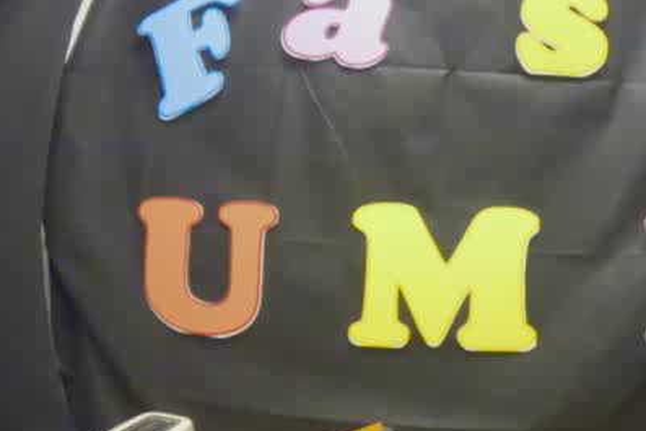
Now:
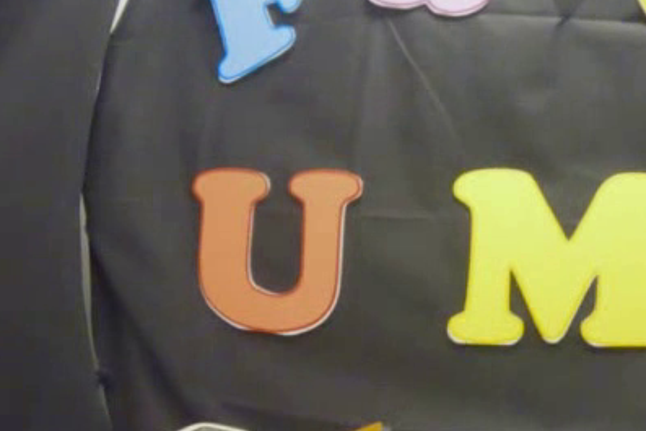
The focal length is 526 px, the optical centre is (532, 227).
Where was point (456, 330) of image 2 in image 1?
[355, 336]
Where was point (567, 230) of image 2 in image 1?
[445, 254]
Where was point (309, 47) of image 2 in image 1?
[235, 91]
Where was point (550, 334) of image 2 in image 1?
[432, 339]
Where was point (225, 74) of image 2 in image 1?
[163, 112]
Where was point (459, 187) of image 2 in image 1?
[357, 218]
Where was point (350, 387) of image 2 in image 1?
[272, 382]
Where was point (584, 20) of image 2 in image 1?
[468, 72]
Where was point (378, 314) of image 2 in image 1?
[292, 321]
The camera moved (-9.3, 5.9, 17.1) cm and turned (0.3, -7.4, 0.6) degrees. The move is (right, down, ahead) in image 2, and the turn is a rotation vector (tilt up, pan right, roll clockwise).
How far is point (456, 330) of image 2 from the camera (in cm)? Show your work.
Match in image 1: (355, 336)
Lens distortion: too large to triangulate
Estimated depth: about 80.0 cm
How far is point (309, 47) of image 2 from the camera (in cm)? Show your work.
Match in image 1: (235, 91)
Lens distortion: too large to triangulate
Estimated depth: about 82.3 cm
